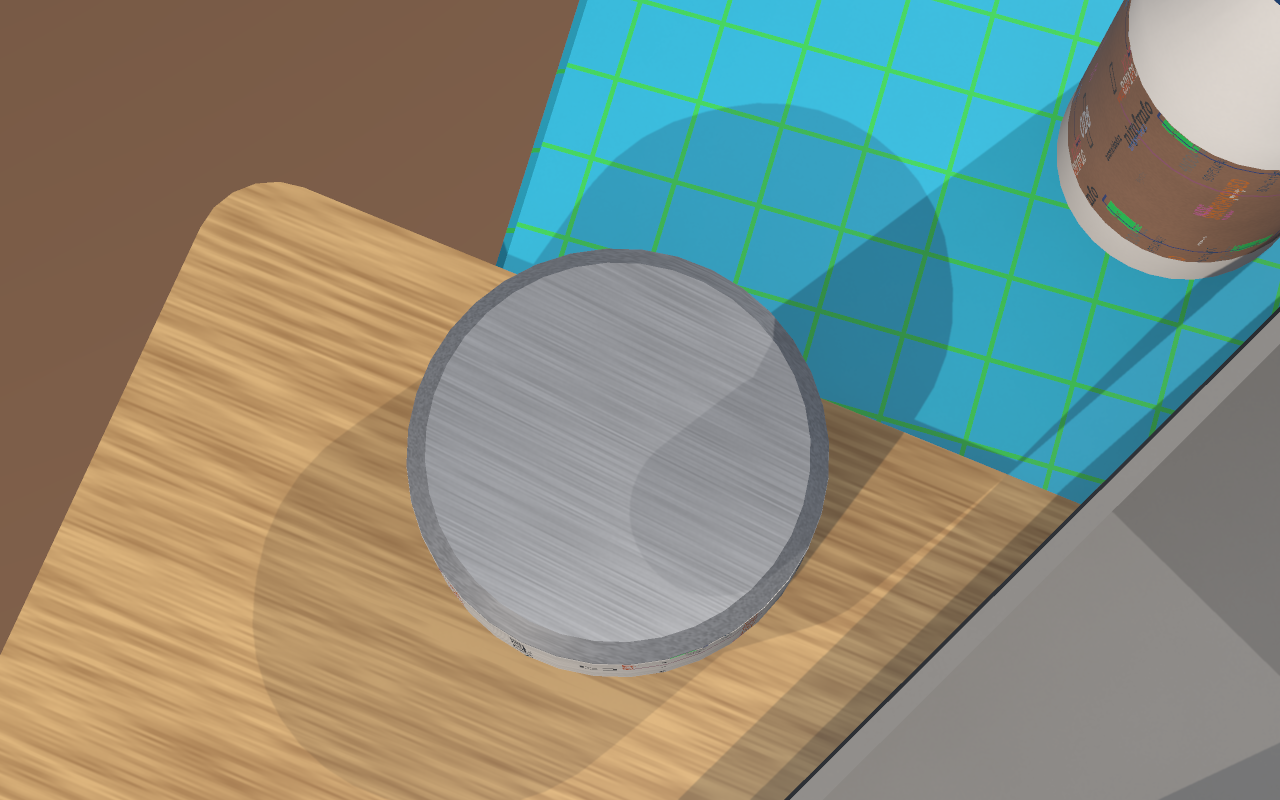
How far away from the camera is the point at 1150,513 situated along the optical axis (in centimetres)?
53.9

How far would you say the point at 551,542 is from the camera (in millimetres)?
505

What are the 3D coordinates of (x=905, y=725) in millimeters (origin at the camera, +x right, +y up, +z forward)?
(55, -68, 530)

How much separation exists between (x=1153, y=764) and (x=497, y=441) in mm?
152

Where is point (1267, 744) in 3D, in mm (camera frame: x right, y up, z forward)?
(130, -71, 530)

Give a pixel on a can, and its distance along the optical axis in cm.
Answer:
(618, 461), 50.9 cm

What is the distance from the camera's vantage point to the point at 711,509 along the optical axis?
1.662 feet

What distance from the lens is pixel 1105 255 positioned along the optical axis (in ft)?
1.826

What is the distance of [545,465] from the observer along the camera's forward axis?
1.668 ft

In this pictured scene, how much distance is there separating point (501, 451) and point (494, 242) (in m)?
0.875

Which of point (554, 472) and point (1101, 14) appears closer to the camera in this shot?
point (554, 472)

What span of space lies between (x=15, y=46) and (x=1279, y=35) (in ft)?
3.497

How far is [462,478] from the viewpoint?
19.99 inches

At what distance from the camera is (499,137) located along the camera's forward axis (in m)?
1.389

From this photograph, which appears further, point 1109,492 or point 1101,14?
point 1101,14

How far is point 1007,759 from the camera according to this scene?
52.9 cm

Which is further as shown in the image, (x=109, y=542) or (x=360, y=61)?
(x=360, y=61)

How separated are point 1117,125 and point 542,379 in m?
0.124
